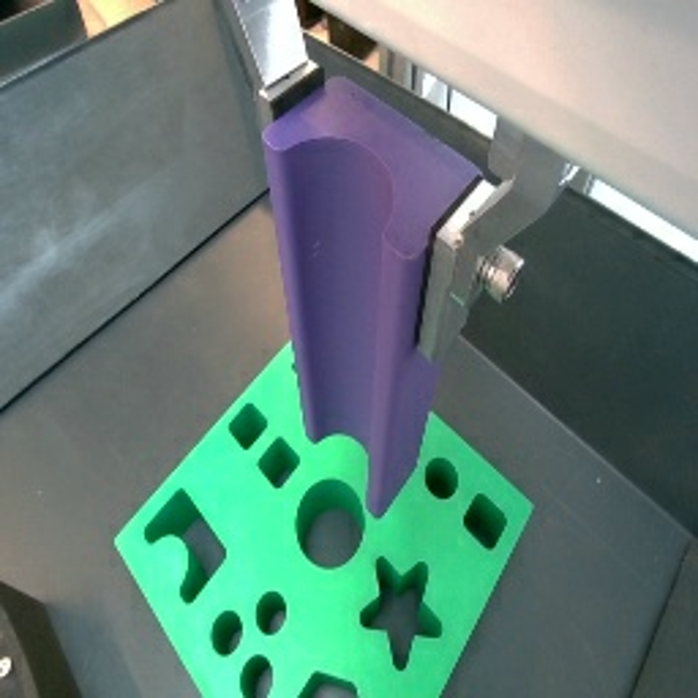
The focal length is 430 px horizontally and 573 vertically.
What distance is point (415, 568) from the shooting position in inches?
12.21

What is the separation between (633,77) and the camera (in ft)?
0.20

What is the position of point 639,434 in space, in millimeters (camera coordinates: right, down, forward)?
(246, 53, 347)

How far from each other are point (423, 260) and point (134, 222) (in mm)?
474

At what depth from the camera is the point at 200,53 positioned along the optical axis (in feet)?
1.74

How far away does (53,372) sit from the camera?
0.46 meters

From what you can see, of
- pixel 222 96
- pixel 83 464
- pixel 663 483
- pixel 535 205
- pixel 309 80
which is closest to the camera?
pixel 535 205

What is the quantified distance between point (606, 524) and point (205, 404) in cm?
37.5

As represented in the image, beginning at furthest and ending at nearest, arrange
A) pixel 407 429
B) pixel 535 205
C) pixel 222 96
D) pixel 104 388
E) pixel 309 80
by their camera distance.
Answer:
pixel 222 96 > pixel 104 388 > pixel 407 429 > pixel 309 80 > pixel 535 205

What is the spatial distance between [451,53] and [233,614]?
302 mm

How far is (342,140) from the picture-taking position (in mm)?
128

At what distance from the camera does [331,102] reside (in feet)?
0.45

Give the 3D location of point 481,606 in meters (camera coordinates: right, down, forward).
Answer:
(0.095, 0.132, 0.288)

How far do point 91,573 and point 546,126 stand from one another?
41.6cm

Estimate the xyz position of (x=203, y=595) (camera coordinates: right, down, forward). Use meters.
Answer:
(-0.098, 0.131, 0.299)

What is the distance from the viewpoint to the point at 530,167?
0.306ft

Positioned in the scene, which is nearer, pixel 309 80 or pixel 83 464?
pixel 309 80

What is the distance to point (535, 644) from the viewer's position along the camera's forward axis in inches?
12.59

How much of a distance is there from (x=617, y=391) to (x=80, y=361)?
0.52 metres

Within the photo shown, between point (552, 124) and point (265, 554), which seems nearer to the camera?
point (552, 124)

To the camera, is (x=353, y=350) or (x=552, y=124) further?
(x=353, y=350)

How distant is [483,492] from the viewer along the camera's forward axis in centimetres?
32.4

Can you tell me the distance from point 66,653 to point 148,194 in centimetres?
35.9
